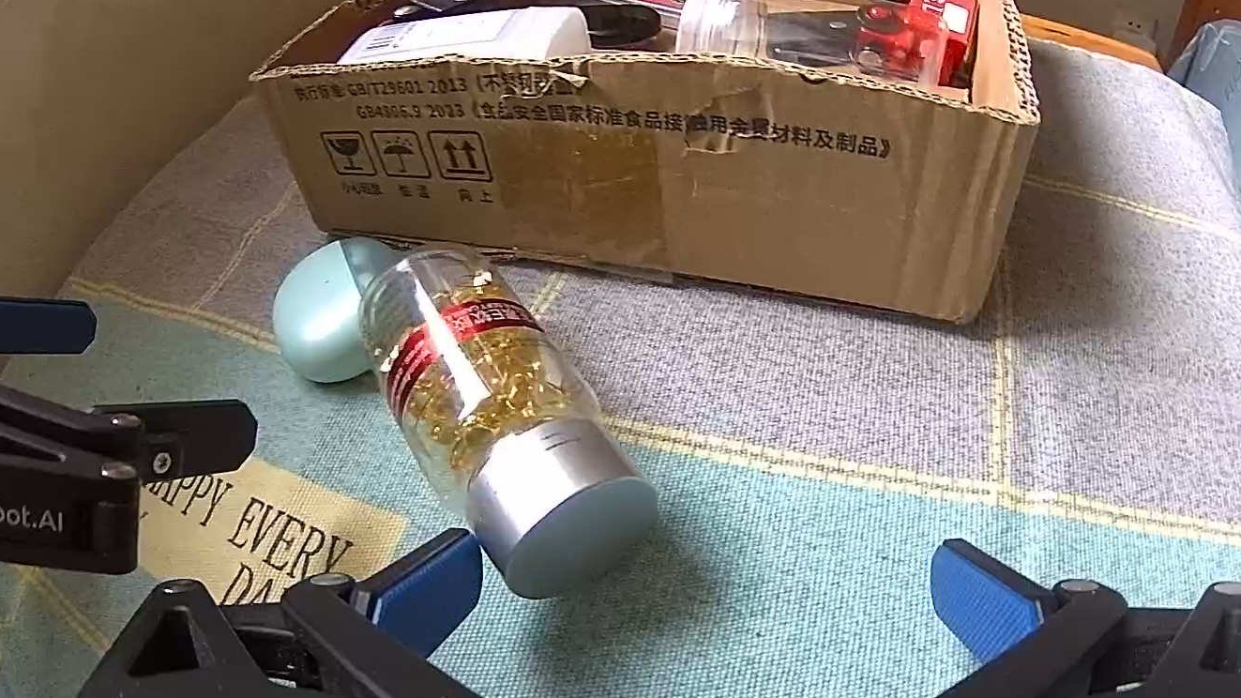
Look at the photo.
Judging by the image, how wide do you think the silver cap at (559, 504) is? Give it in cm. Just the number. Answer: 3.5
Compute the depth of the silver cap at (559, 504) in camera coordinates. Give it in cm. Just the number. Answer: 13.2
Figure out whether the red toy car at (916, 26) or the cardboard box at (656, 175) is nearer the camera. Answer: cardboard box
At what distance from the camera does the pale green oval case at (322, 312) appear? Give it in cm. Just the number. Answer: 19.4
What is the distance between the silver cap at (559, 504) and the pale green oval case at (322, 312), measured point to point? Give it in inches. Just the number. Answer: 4.7
